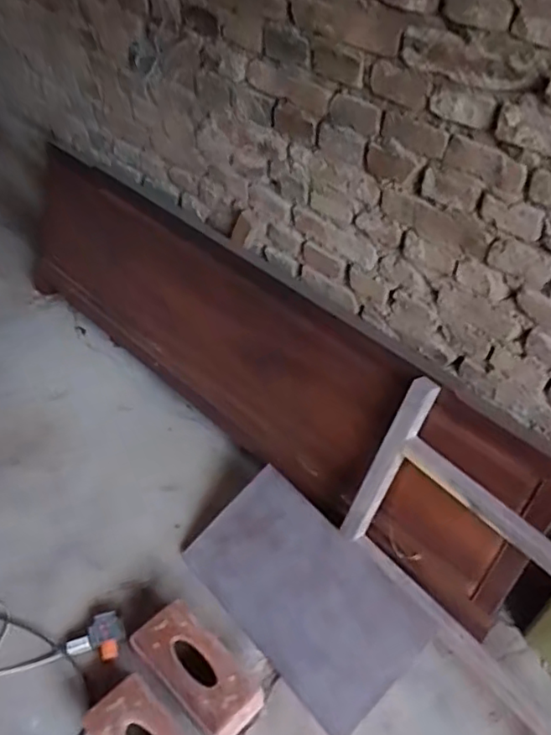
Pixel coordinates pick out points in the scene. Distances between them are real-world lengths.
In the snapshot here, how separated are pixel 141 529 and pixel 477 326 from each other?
0.941 m

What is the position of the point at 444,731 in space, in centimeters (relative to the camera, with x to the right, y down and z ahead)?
(33.5, 72.2, 120.0)

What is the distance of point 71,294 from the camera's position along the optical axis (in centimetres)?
210.3

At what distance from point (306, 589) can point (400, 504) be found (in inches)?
11.04

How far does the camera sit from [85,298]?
2.056m

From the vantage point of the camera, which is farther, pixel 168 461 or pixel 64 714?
pixel 168 461

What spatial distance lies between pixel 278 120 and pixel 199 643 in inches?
42.86

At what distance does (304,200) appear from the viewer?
1396mm

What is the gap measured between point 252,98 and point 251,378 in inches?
28.35

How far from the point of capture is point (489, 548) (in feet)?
3.959

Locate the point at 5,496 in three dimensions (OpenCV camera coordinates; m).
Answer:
(-0.690, 0.330, 1.590)

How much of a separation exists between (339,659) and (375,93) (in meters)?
1.111

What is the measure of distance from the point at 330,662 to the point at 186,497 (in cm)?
56.5

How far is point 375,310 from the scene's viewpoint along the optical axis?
1376mm

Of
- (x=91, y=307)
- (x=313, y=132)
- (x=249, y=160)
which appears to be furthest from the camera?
(x=91, y=307)

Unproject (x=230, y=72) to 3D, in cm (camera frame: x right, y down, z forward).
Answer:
(-10.4, -67.9, 144.4)

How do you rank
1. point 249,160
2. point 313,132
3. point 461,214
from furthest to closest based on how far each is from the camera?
point 249,160
point 313,132
point 461,214

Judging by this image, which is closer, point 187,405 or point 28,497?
point 28,497

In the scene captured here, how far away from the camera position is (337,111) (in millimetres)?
1212

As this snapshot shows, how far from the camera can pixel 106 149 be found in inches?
69.37

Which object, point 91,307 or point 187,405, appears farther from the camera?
point 91,307

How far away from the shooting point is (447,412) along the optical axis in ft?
3.918

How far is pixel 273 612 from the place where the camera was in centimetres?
135.4
